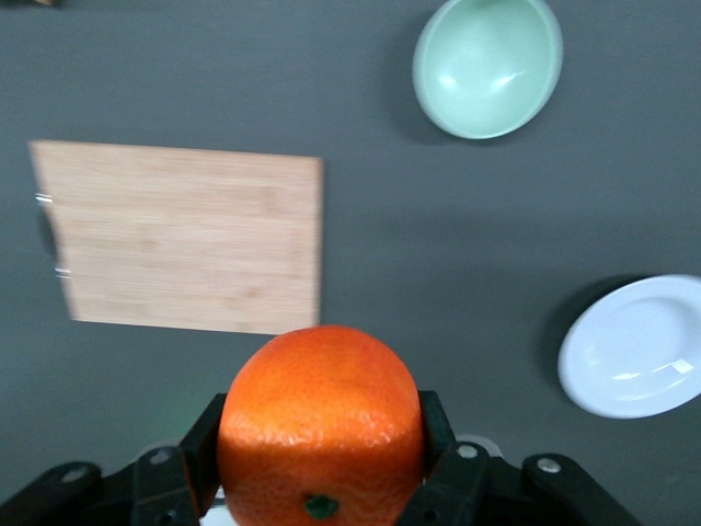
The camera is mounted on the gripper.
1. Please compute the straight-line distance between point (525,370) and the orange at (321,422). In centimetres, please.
around 56.2 cm
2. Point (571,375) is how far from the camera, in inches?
around 22.2 in
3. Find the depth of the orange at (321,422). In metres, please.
around 0.114 m
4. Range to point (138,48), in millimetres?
around 453 mm
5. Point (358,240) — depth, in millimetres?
around 532 mm
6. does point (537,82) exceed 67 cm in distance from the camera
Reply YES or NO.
NO
